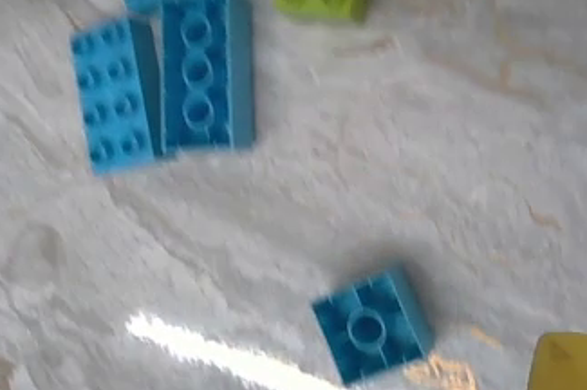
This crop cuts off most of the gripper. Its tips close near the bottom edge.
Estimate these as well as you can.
teleop check: sideways distance from claw to the small upturned blue brick near (372, 324) in millimetres? Return JSON. Positive means right. Answer: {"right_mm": 45}
how far forward along the gripper's axis is the small upturned blue brick near (372, 324) relative to the finger tips
(Unit: millimetres) Return JSON. Answer: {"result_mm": 121}
